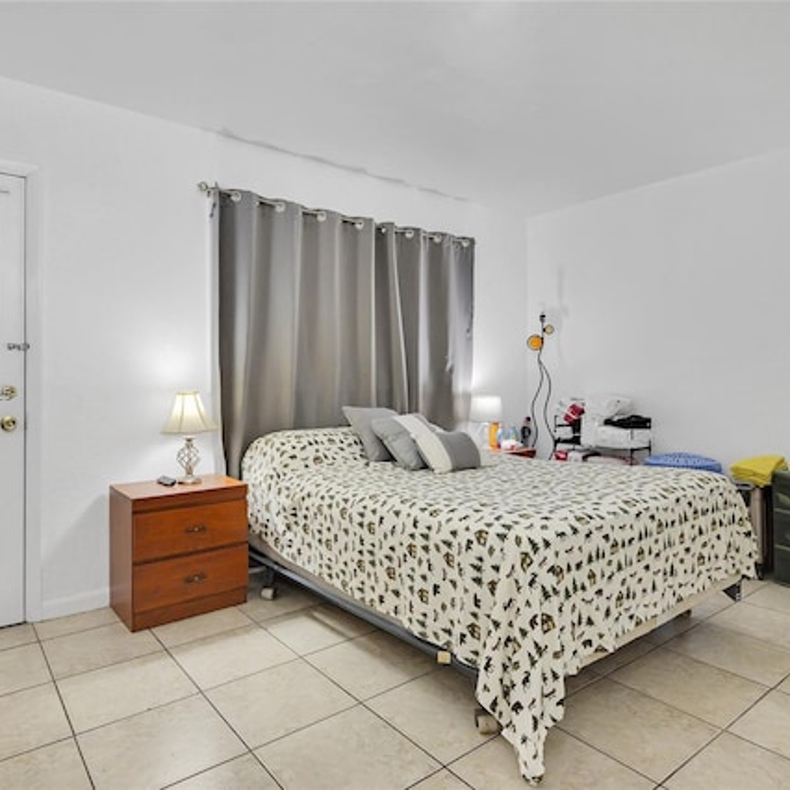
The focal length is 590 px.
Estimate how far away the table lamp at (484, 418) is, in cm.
454.3
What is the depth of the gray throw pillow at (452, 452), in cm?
318.7
